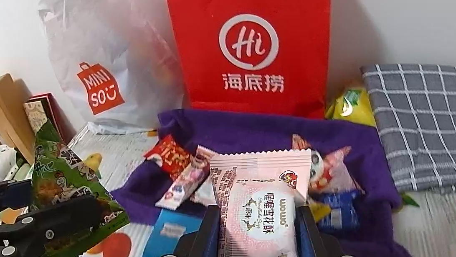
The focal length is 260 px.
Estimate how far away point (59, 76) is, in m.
0.380
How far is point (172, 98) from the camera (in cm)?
43.5
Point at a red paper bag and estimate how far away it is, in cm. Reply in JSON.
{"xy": [253, 29], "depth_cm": 32.3}
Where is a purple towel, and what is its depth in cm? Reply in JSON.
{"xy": [361, 147], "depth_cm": 35.9}
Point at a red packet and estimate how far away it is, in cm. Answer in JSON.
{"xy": [172, 158], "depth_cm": 35.3}
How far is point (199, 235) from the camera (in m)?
0.091
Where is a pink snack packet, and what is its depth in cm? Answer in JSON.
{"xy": [260, 219], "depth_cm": 10.4}
